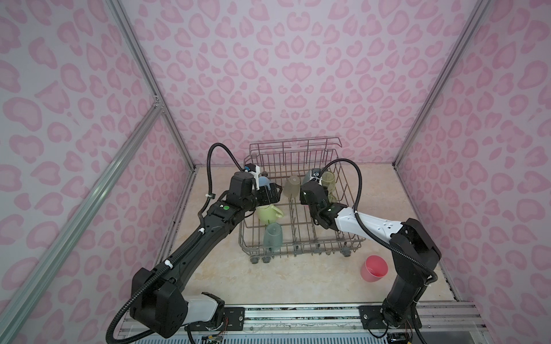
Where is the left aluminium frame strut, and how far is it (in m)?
(75, 228), 0.542 m
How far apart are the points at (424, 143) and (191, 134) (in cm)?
116.1
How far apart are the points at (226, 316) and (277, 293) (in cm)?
19.2
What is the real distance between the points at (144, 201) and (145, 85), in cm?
47.2
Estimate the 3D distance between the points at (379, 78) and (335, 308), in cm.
92.8
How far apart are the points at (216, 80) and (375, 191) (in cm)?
91.7
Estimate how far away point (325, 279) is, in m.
0.836
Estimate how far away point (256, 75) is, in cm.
89.5
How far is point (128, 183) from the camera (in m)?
0.788
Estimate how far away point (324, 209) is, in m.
0.685
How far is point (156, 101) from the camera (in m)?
0.916
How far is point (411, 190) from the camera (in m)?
1.152
